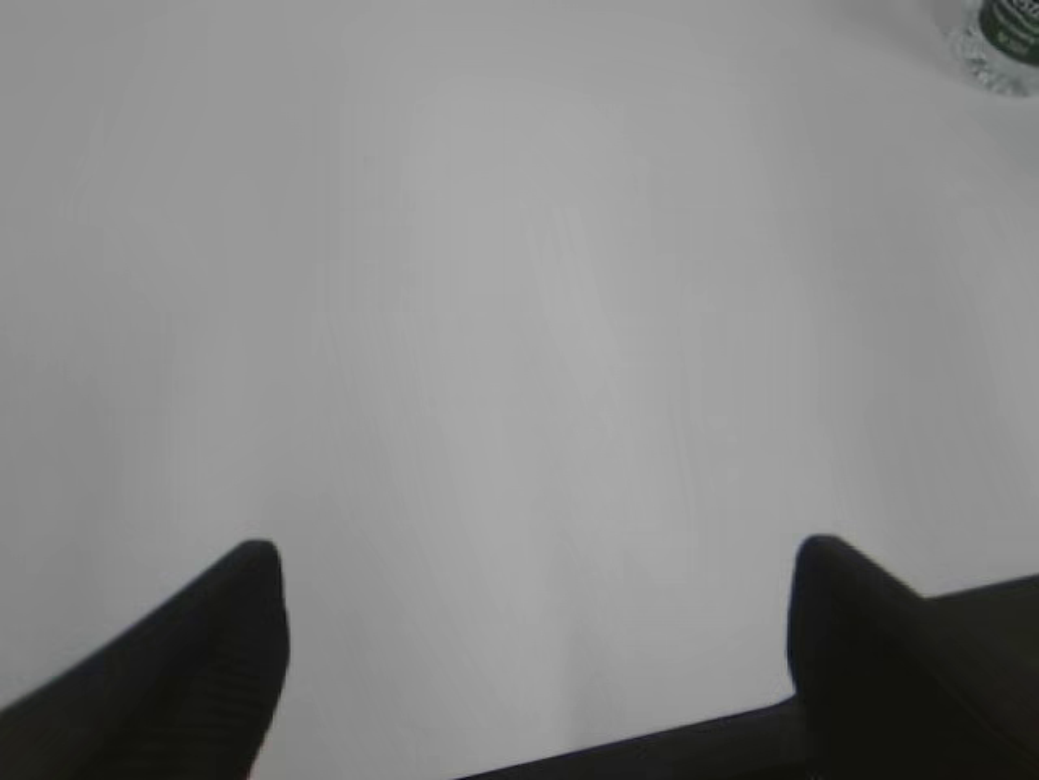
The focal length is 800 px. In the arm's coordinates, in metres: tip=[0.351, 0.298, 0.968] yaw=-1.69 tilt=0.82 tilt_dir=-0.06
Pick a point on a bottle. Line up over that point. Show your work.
Bottle: pixel (994, 44)
Where the gripper would land: (556, 690)
Error right in the picture ≈ 0.223 m
Error up in the picture ≈ 0.303 m
Picture right, in the arm's axes = (cos(yaw), sin(yaw)) = (cos(-1.69), sin(-1.69)) = (-0.119, -0.993)
Picture up, in the arm's axes = (-sin(yaw), cos(yaw)) = (0.993, -0.119)
Move = error right × picture right + error up × picture up = 0.223 × (-0.119, -0.993) + 0.303 × (0.993, -0.119) = (0.274, -0.257) m
Goal = tip + move = (0.351, 0.298) + (0.274, -0.257) = (0.625, 0.041) m
Distance to move = √(0.274² + (-0.257)²) = 0.376 m
Lined up before the move (within 0.02 m)? 0.376 ≥ 0.02, so no
